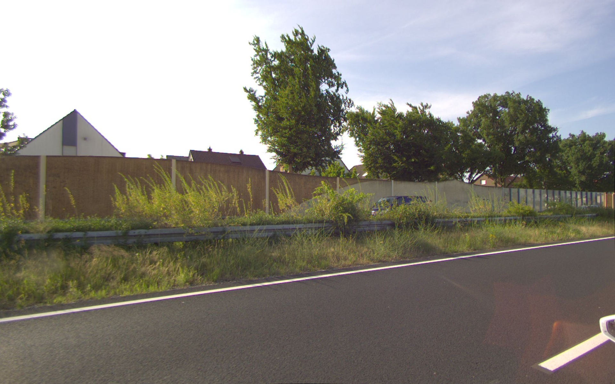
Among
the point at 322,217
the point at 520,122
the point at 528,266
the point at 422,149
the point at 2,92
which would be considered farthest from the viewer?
the point at 520,122

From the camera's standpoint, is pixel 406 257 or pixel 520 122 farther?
pixel 520 122

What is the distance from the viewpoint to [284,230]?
8.73 metres

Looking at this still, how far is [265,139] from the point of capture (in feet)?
89.9

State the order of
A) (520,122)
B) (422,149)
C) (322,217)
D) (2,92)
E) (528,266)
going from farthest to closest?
(520,122), (422,149), (2,92), (322,217), (528,266)

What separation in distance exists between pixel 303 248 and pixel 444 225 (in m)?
6.61

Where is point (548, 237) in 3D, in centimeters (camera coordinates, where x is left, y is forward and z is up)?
(-929, 1228, -163)

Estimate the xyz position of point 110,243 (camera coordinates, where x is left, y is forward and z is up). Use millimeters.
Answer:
(4082, 6449, -971)

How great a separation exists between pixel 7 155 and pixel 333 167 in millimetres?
36238

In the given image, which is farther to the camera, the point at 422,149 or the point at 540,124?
the point at 540,124

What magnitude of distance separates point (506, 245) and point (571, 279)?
13.8 ft

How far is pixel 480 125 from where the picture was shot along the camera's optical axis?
45.3m

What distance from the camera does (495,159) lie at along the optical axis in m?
45.8

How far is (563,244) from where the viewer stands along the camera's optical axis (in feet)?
32.9

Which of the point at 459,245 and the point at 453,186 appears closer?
the point at 459,245

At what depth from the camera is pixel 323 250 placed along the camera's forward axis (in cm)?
774

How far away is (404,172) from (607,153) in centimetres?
5109

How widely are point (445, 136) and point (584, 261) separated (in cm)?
3197

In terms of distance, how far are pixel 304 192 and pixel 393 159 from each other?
52.0 ft

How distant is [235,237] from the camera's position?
321 inches

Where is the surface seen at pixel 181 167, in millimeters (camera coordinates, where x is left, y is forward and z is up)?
(7733, 18928, 1561)

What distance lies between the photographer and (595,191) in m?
56.1

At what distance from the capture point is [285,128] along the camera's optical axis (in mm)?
26115
